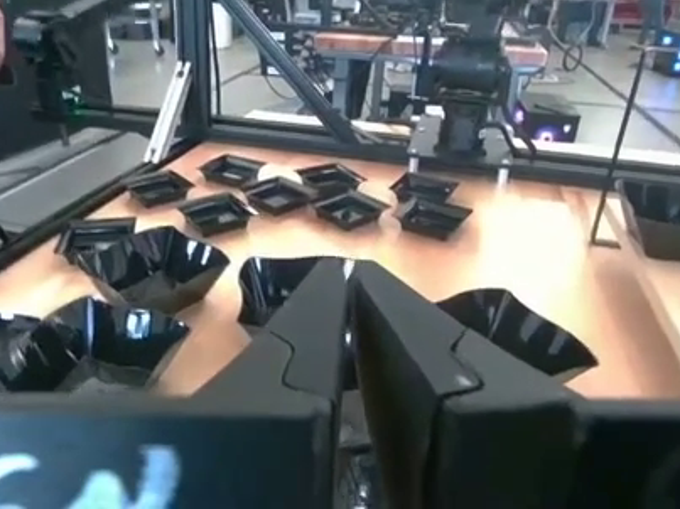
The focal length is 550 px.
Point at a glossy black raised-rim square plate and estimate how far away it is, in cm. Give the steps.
Location: (232, 171)
Opposite edges: (203, 164), (255, 175)
Size in the image = sqrt((255 - 203)**2 + (175 - 164)**2) = 53 px
Real size ~ 6.4 cm
Depth = focal length * real size / size in the image = 550 * 6.4 / 53 = 66.4 cm
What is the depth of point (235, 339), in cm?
37.9
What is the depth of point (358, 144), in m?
0.706
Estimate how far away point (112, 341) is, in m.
0.346
